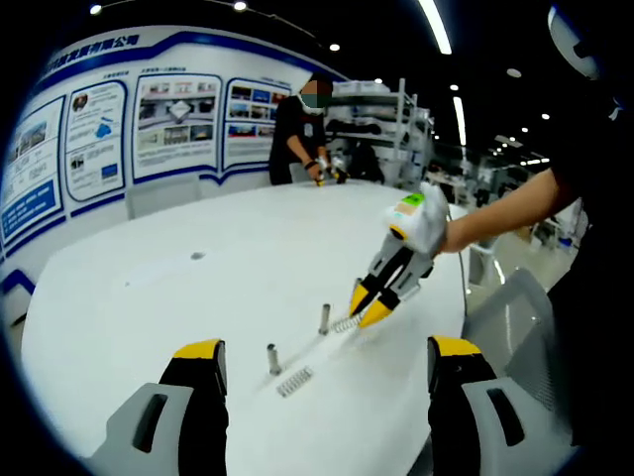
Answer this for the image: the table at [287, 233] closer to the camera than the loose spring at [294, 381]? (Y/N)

N

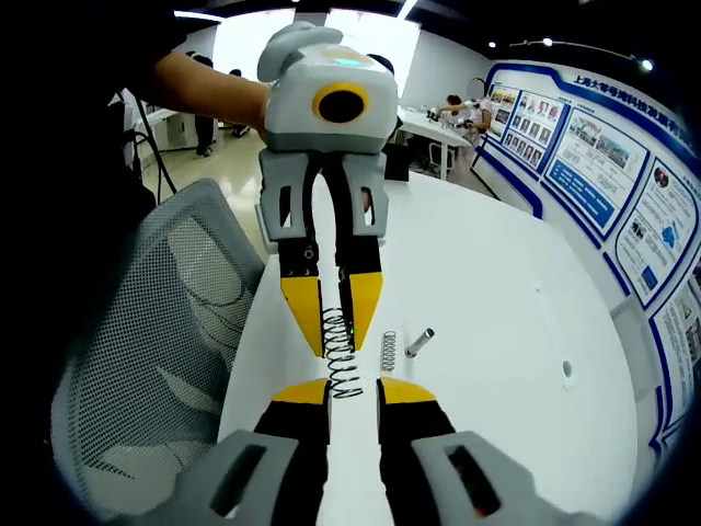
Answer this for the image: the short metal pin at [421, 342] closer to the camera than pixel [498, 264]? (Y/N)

Y

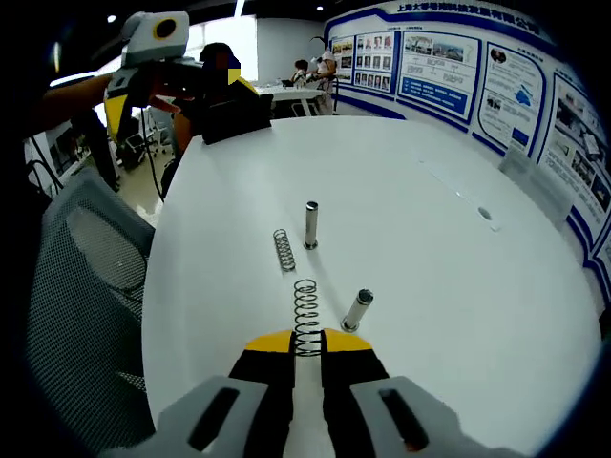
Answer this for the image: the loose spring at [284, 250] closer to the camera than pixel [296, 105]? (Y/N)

Y

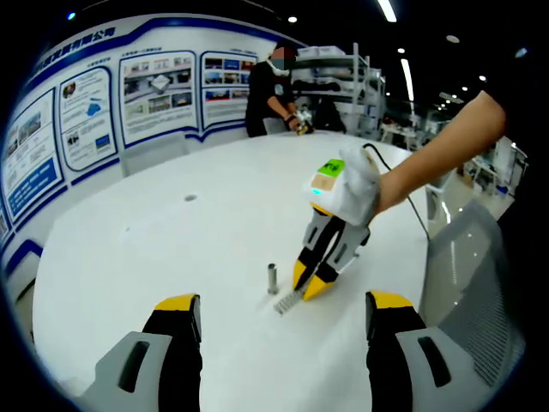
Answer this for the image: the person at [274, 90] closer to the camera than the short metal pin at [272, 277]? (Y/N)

N

